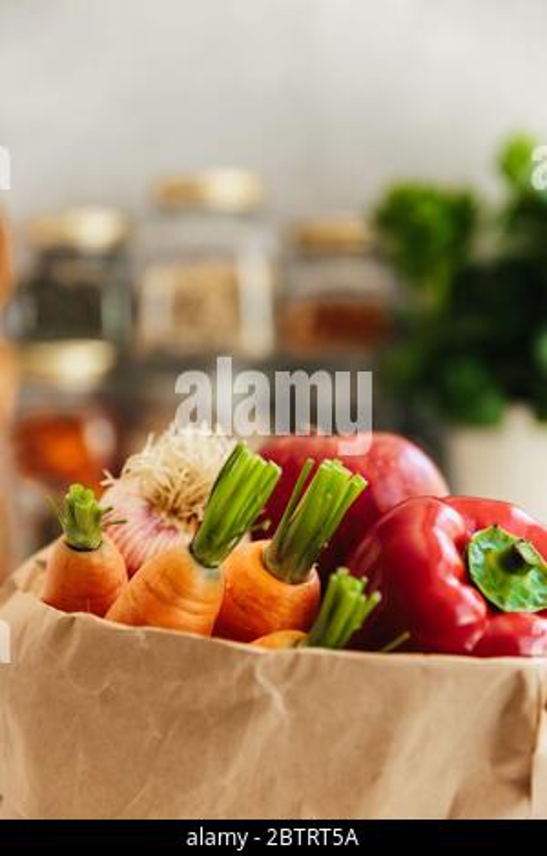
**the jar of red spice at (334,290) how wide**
0.07 m

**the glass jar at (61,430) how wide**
0.07 m

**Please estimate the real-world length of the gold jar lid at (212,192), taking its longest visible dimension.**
0.07 m

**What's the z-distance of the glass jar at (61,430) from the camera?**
1.36 m

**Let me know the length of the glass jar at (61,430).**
0.14 m

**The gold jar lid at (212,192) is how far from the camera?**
1.36 m

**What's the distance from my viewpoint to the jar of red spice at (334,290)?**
1.42 m

